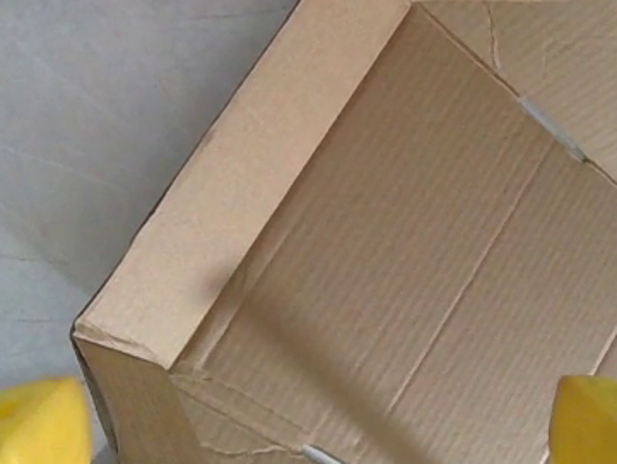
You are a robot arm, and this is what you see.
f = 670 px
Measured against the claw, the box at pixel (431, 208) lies right.
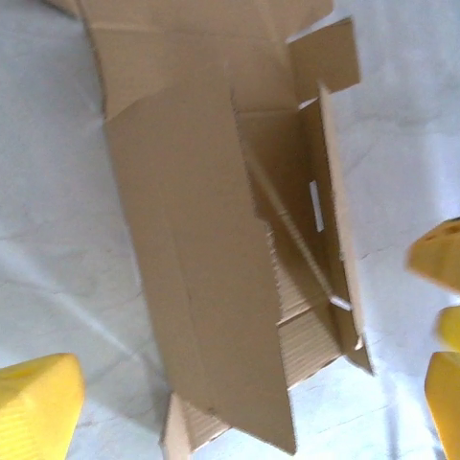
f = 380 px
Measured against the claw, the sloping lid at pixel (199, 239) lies left.
